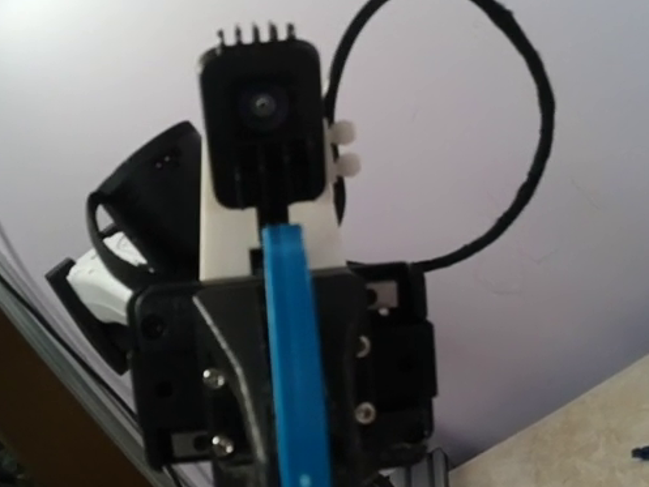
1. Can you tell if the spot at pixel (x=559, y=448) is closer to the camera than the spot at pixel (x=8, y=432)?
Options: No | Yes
Yes
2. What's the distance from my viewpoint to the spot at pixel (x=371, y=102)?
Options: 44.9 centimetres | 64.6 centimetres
64.6 centimetres
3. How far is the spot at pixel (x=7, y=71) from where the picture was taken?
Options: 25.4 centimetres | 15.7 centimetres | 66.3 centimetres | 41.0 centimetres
66.3 centimetres
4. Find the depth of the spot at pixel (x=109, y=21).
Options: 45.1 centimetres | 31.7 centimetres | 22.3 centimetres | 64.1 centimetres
64.1 centimetres
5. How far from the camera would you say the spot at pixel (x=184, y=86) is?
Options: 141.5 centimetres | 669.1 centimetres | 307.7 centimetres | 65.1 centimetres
65.1 centimetres
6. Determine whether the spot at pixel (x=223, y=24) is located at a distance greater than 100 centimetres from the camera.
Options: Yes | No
No
